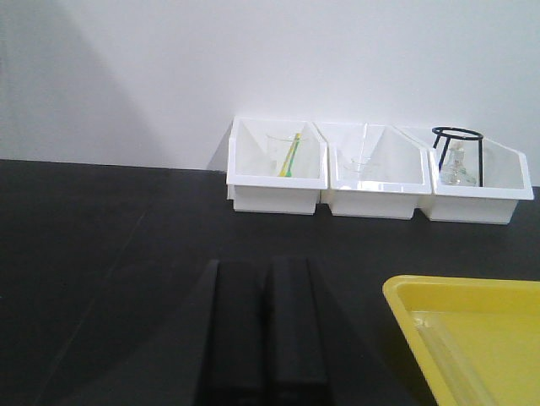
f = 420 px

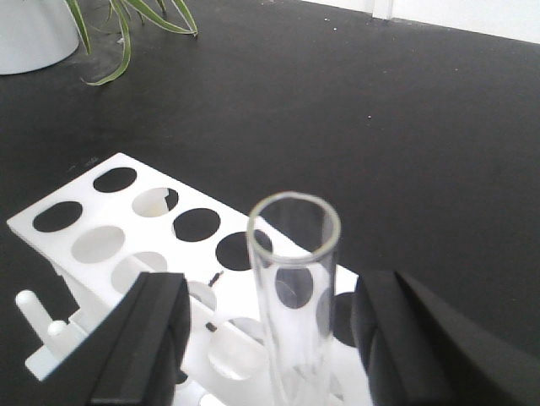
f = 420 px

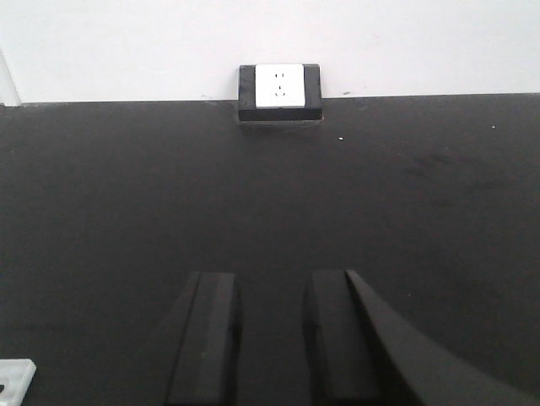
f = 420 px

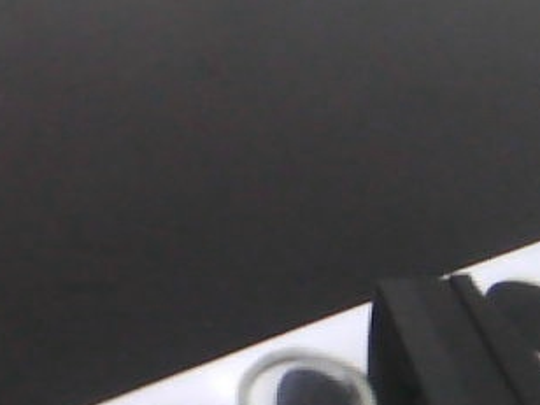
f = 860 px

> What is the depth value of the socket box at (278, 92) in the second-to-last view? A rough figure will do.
0.73 m
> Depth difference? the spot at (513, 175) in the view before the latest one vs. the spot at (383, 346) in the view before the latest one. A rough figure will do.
0.51 m
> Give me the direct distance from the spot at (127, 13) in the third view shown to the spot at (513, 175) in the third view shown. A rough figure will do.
0.65 m
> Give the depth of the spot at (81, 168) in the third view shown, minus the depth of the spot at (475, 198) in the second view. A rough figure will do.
0.28 m
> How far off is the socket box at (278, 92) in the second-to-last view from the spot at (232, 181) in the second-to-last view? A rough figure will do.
0.22 m
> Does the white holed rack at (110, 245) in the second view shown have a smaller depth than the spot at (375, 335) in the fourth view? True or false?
false
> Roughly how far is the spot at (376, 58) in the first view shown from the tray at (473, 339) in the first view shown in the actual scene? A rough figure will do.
0.54 m
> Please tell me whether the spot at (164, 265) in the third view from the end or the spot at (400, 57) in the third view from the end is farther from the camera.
the spot at (400, 57) in the third view from the end
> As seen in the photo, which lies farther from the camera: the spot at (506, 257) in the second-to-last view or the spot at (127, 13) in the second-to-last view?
the spot at (127, 13) in the second-to-last view
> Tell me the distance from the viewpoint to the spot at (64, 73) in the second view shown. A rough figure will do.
0.54 m
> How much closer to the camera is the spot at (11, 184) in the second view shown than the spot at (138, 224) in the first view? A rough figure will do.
0.21 m
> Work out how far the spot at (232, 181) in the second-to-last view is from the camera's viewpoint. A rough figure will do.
0.59 m
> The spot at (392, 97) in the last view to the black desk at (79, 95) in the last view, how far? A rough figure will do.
0.16 m
